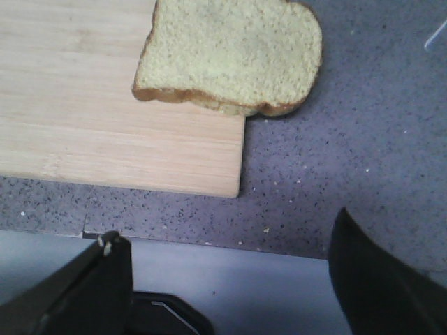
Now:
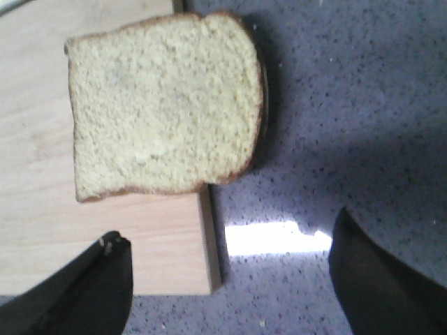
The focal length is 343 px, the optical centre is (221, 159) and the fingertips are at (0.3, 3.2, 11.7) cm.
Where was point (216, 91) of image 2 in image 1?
[289, 48]
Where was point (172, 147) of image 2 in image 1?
[244, 73]
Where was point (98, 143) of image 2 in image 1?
[173, 51]
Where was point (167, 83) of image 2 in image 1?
[252, 30]
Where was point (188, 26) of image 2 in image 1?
[277, 3]
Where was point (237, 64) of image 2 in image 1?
[307, 37]
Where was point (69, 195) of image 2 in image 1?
[105, 88]
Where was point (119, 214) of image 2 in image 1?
[159, 117]
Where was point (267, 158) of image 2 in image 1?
[297, 113]
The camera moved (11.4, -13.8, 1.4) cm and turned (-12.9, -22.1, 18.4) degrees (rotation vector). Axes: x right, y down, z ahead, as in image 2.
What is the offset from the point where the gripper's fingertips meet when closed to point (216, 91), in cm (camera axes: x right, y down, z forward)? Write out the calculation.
Match in image 1: (289, 48)
Lens distortion: small
With the camera's turn undone = (289, 48) rotated by (12.9, 22.1, -18.4) degrees = (395, -119)
Disparity in y = -119 - 91 = -210 px
Pixels from centre = -119 - 159 = -278 px
Depth = (focal length × move down - pixels from centre × move ahead) / disparity = (343 × (-13.8) - (-278) × 1.4) / (-210) = (-4733.4 - (-389.2)) / (-210) = -4344.2 / (-210) = 20.7 cm
Right of the camera = (x - centre x) × depth / focal length = (216 - 221) × 20.7 / 343 = -0.3 cm
Down from the camera = (y - centre y) × depth / focal length = (91 - 159) × 20.7 / 343 = -4.1 cm
Offset = (right, down, depth) - fingertips = (-0.3, -4.1, 20.7) - (0.3, 3.2, 11.7) = (-0.6, -7.3, 9.0) cm
Is that point where the fingertips would close? no
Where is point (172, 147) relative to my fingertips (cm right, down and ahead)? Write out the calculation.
Match in image 1: (244, 73)
Lens distortion: small
With the camera's turn undone = (244, 73) rotated by (12.9, 22.1, -18.4) degrees = (345, -56)
Disparity in y = -56 - 147 = -203 px
Pixels from centre = -56 - 159 = -215 px
Depth = (focal length × move down - pixels from centre × move ahead) / disparity = (343 × (-13.8) - (-215) × 1.4) / (-203) = (-4733.4 - (-301)) / (-203) = -4432.4 / (-203) = 21.8 cm
Right of the camera = (x - centre x) × depth / focal length = (172 - 221) × 21.8 / 343 = -3.1 cm
Down from the camera = (y - centre y) × depth / focal length = (147 - 159) × 21.8 / 343 = -0.8 cm
Offset = (right, down, depth) - fingertips = (-3.1, -0.8, 21.8) - (0.3, 3.2, 11.7) = (-3.4, -4.0, 10.1) cm
Is that point where the fingertips would close? no
